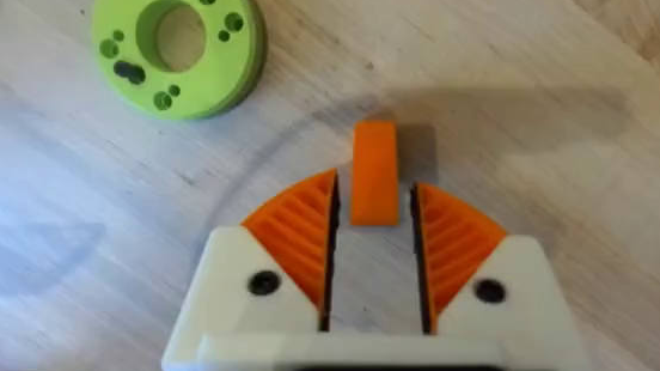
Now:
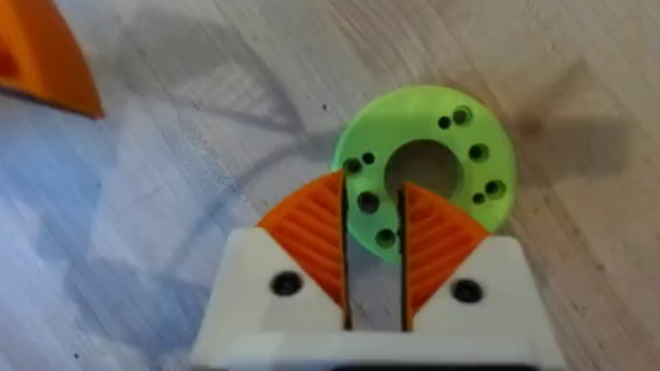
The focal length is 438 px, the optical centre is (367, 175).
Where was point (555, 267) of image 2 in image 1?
[331, 80]
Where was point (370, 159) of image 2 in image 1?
[120, 36]
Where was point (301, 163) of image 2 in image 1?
[84, 67]
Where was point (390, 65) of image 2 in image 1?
out of view
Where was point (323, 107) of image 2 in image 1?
[81, 10]
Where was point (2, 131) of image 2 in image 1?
out of view
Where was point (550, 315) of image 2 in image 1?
[344, 124]
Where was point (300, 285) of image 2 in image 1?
on the gripper
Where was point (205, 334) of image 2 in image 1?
on the gripper
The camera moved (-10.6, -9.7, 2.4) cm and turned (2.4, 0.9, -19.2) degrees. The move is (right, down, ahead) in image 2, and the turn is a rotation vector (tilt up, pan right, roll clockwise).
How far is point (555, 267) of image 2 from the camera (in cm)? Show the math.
Same point in image 1: (331, 80)
Lens distortion: small
Corrected for the turn = (331, 80) rotated by (-2.4, -0.9, 19.2) degrees = (355, 91)
Shift in x = 355 - 555 = -200 px
Pixels from centre = 355 - 367 = -12 px
Depth = (focal length * move right - pixels from centre * move ahead) / shift = (438 * (-10.6) - (-12) * 2.4) / (-200) = (-4642.8 - (-28.8)) / (-200) = -4614 / (-200) = 23.1 cm
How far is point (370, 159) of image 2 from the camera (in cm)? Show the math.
Same point in image 1: (120, 36)
Lens distortion: small
Corrected for the turn = (120, 36) rotated by (-2.4, -0.9, 19.2) degrees = (171, -19)
Shift in x = 171 - 370 = -199 px
Pixels from centre = 171 - 367 = -196 px
Depth = (focal length * move right - pixels from centre * move ahead) / shift = (438 * (-10.6) - (-196) * 2.4) / (-199) = (-4642.8 - (-470.4)) / (-199) = -4172.4 / (-199) = 21.0 cm
